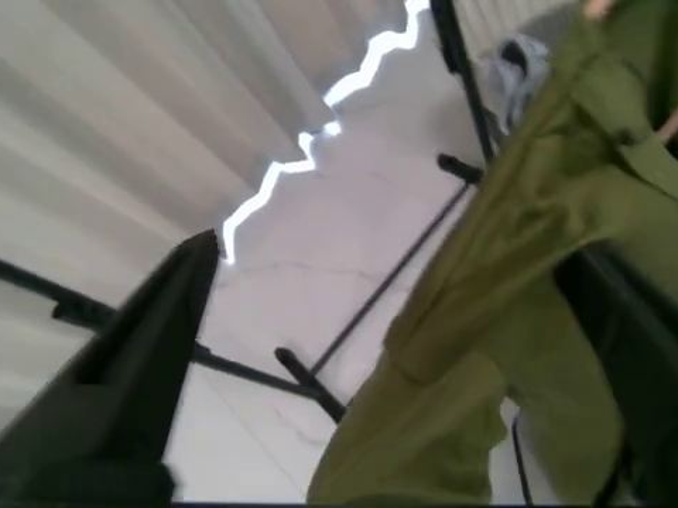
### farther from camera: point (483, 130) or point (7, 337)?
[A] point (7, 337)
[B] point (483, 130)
A

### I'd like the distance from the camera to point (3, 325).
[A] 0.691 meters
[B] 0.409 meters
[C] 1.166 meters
C

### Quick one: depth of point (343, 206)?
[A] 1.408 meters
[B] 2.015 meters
A

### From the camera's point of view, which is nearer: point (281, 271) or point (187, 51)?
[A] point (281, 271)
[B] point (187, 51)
B

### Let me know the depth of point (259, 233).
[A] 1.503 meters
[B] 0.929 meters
A

